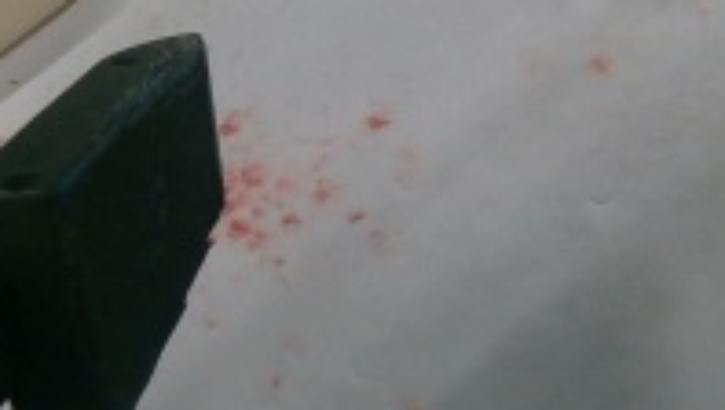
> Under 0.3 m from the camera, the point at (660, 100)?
yes
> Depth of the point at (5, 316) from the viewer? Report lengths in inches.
The depth is 3.1 in.
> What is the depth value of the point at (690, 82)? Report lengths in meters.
Its depth is about 0.141 m.
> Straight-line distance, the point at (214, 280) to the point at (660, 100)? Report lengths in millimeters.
I'd say 89 mm.
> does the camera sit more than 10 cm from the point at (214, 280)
yes
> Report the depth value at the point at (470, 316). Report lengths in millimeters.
It's roughly 134 mm from the lens.
